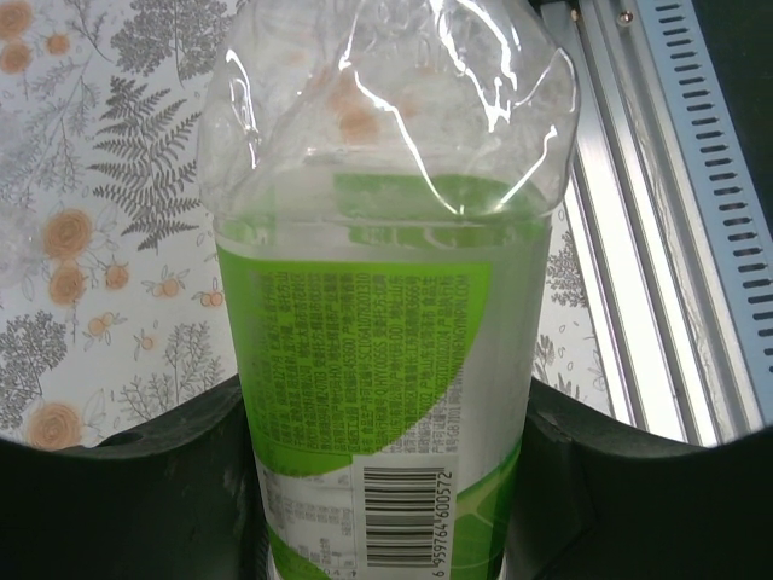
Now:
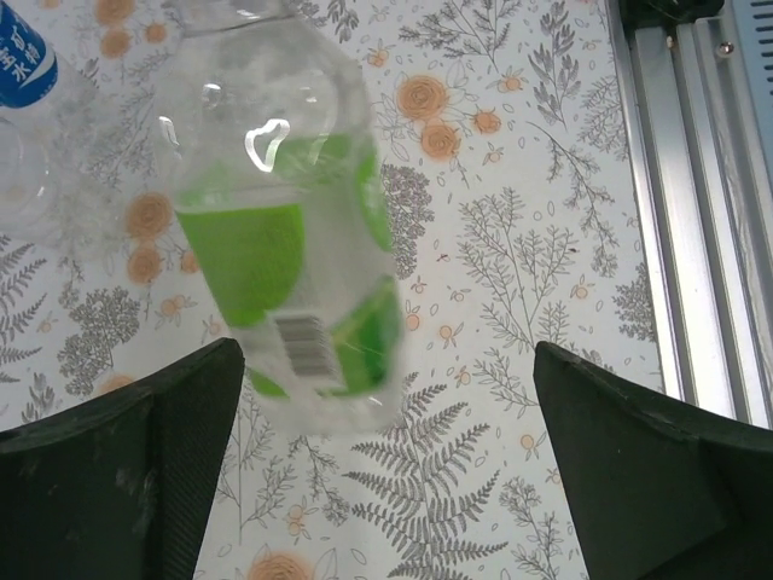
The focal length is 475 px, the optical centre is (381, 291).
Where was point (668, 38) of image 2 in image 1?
[572, 11]
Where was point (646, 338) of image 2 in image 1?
[578, 304]
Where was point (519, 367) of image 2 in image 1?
hidden
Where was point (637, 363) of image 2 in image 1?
[571, 329]
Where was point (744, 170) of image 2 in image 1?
[654, 133]
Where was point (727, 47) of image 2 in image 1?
[627, 16]
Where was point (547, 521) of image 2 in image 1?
hidden
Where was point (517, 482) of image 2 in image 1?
hidden
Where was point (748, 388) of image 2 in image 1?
[677, 342]
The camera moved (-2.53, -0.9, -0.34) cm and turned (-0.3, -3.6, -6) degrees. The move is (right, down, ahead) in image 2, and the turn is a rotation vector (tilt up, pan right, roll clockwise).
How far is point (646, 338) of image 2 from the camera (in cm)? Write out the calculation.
In image 1: (578, 304)
Lens distortion: small
Corrected for the turn = (578, 304) rotated by (0.3, 3.6, 6) degrees = (611, 325)
Disparity in x = 611 - 646 = -35 px
Pixels from centre = 611 - 381 = 230 px
Depth = (focal length * move right - pixels from centre * move ahead) / disparity = (475 * (-2.53) - 230 * (-0.34)) / (-35) = (-1201.75 - (-78.2)) / (-35) = -1123.55 / (-35) = 32.1 cm
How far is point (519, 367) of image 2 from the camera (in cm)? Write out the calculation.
In image 1: hidden, so can't triangulate
Depth ≈ 31.8 cm
